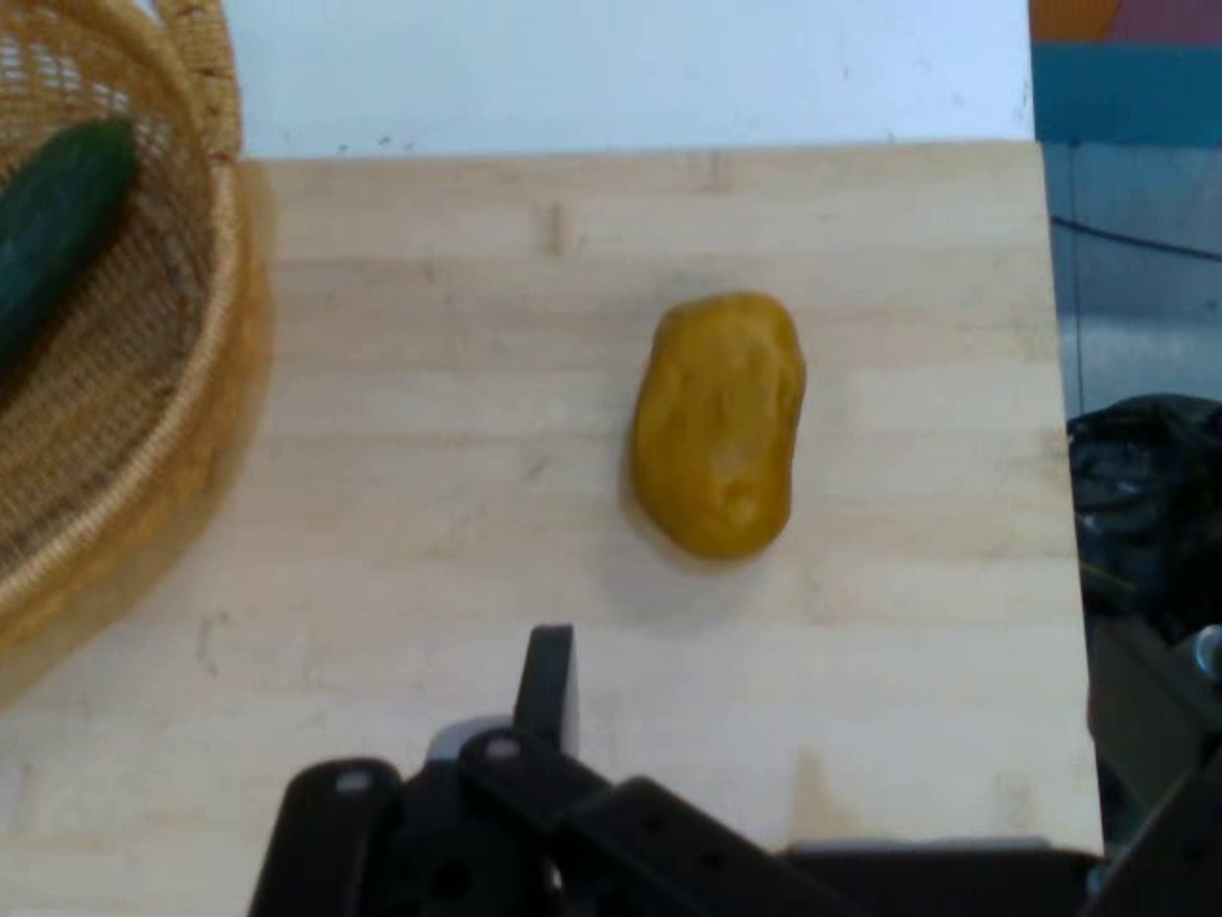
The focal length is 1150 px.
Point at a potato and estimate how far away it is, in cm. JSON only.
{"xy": [720, 426], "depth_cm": 38.0}
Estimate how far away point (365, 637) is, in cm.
42.3
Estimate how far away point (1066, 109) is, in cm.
138.3
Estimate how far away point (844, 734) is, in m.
0.40
